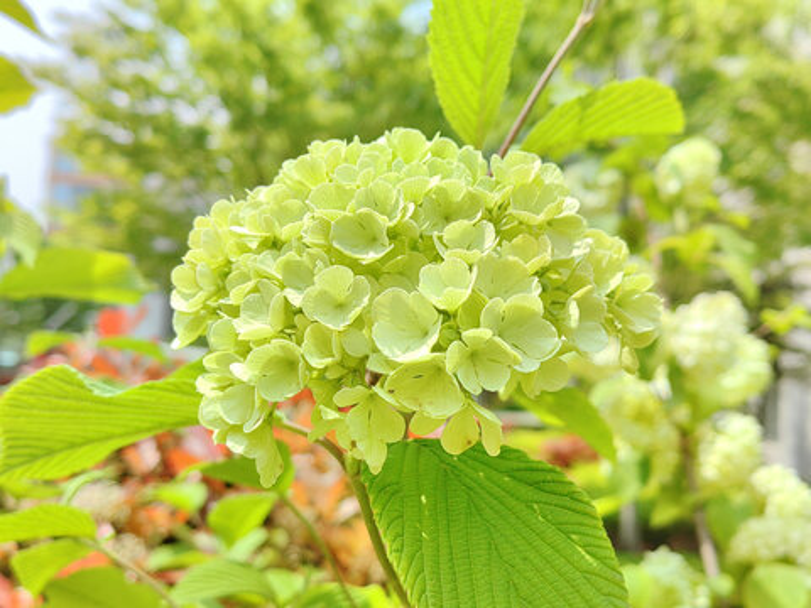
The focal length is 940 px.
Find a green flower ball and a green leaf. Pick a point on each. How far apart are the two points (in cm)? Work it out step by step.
Green flower ball: pixel (399, 294), depth ≈ 18.4 cm
Green leaf: pixel (609, 117), depth ≈ 25.1 cm
Gap across the image ≈ 7.4 cm
Depth gap = 25.1 - 18.4 = 6.7 cm
Straight-line distance = √(gap across the image² + depth gap²) = √(7.4² + 6.7²) = 10.0 cm
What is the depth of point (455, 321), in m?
0.187
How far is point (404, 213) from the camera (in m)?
0.194
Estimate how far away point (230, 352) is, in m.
0.194
